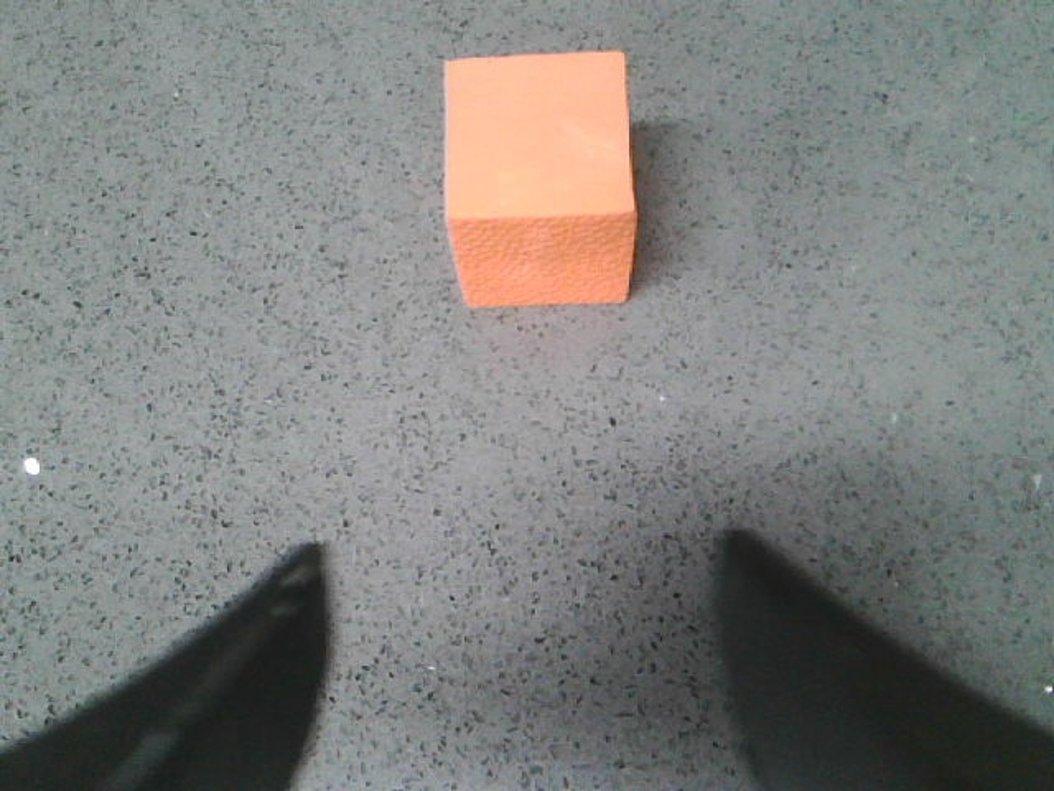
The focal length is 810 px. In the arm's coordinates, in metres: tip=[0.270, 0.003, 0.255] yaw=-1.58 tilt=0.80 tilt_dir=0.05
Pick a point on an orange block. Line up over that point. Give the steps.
Orange block: at (539, 168)
Spot straight below the gripper: (568, 683)
Offset right in the picture ~ -0.002 m
Offset up in the picture ~ 0.145 m
Picture right, in the arm's axes = (cos(yaw), sin(yaw)) = (cos(-1.58), sin(-1.58)) = (-0.009, -1.000)
Picture up, in the arm's axes = (-sin(yaw), cos(yaw)) = (1.000, -0.009)
Move = offset right * picture right + offset up * picture up = -0.002 * (-0.009, -1.000) + 0.145 * (1.000, -0.009) = (0.145, 0.001) m
Goal = tip + move = (0.270, 0.003) + (0.145, 0.001) = (0.415, 0.004) m
Distance to move = sqrt(0.145**2 + 0.001**2) = 0.145 m
Lined up before the move (within 0.02 m)? 0.145 >= 0.02, so no
